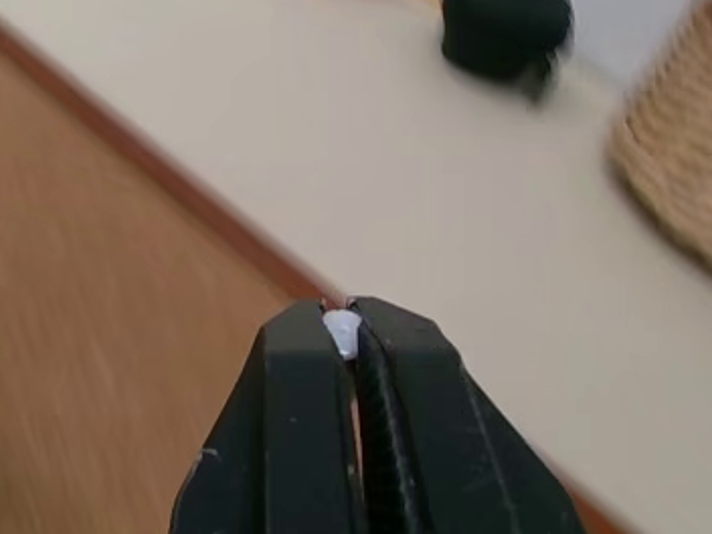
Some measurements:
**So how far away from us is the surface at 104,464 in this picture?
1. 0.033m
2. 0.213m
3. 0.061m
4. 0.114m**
2. 0.213m

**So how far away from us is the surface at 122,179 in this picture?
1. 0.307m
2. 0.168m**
1. 0.307m

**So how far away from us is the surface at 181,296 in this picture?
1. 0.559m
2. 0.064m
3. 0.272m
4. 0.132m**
3. 0.272m

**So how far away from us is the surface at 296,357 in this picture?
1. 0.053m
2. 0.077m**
2. 0.077m

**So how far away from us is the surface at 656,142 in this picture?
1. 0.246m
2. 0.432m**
2. 0.432m

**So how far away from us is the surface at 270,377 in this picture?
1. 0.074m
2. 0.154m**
1. 0.074m

